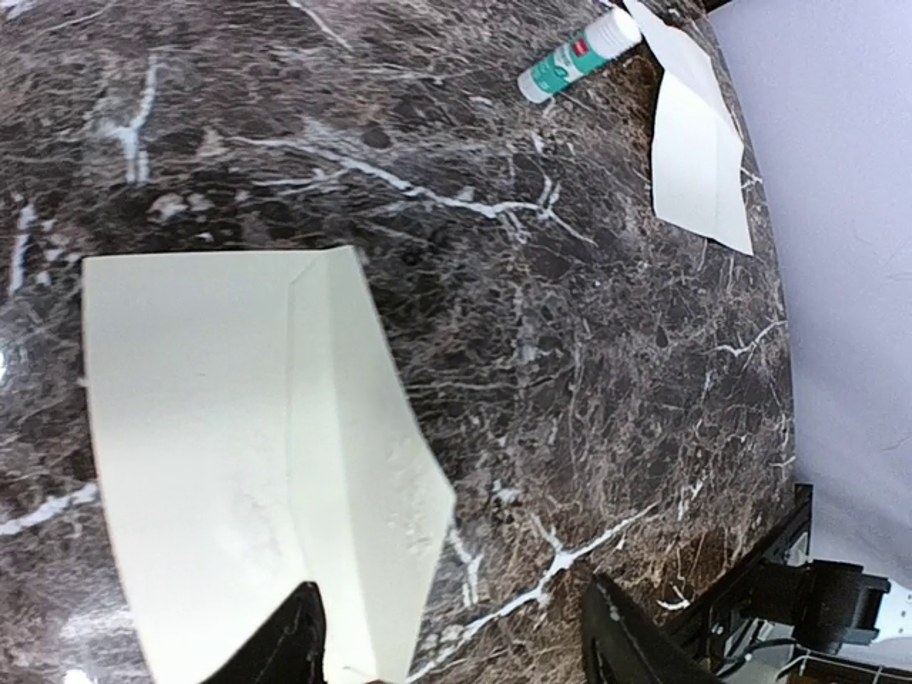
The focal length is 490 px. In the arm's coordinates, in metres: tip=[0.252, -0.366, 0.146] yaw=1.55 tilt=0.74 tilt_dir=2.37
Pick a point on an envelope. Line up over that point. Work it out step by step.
Envelope: at (264, 459)
Spot straight below the gripper: (297, 493)
Offset right in the picture ≈ -0.014 m
Offset up in the picture ≈ 0.017 m
Picture right, in the arm's axes = (cos(yaw), sin(yaw)) = (cos(1.55), sin(1.55)) = (0.021, 1.000)
Picture up, in the arm's axes = (-sin(yaw), cos(yaw)) = (-1.000, 0.021)
Move = offset right · picture right + offset up · picture up = -0.014 · (0.021, 1.000) + 0.017 · (-1.000, 0.021) = (-0.017, -0.014) m
Goal = tip + move = (0.252, -0.366) + (-0.017, -0.014) = (0.235, -0.380) m
Distance to move = √((-0.017)² + (-0.014)²) = 0.022 m
Lined up before moving (within 0.02 m)? 0.022 ≥ 0.02, so no
